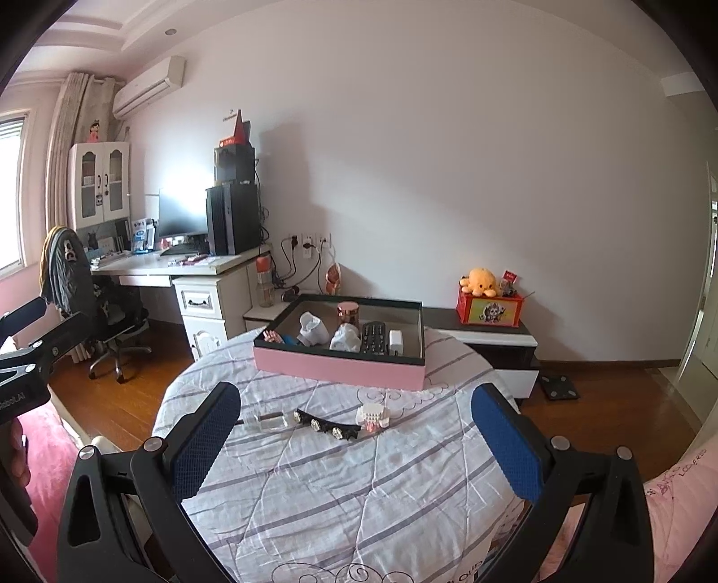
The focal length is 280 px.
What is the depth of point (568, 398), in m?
1.211
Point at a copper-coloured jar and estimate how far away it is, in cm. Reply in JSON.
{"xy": [348, 314], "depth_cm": 56.4}
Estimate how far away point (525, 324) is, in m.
1.447
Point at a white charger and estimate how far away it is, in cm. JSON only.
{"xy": [395, 342], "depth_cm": 46.2}
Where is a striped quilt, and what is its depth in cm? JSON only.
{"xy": [314, 493], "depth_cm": 23.9}
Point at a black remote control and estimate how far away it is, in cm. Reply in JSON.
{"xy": [374, 337], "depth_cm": 49.0}
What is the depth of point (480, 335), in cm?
120.7
